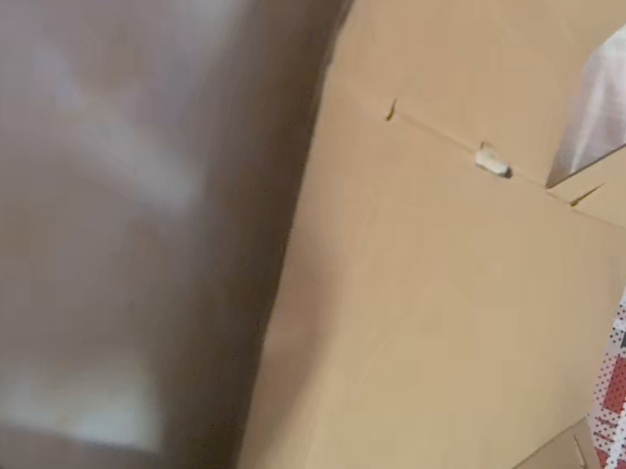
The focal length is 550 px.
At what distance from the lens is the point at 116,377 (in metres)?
0.081

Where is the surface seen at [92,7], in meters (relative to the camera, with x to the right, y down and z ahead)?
(-0.025, -0.024, 0.062)

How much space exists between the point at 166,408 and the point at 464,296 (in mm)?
99

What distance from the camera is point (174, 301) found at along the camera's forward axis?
86 millimetres

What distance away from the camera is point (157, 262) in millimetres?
81

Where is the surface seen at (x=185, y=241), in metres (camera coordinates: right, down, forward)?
(-0.019, 0.001, 0.084)

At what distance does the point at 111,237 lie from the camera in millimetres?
73

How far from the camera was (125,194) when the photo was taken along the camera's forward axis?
0.240ft

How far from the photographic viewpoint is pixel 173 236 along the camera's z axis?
8.2 cm

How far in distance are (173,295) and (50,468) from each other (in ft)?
0.089

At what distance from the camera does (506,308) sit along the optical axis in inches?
8.10

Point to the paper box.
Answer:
[442, 241]

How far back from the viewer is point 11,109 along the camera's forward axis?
2.30 inches
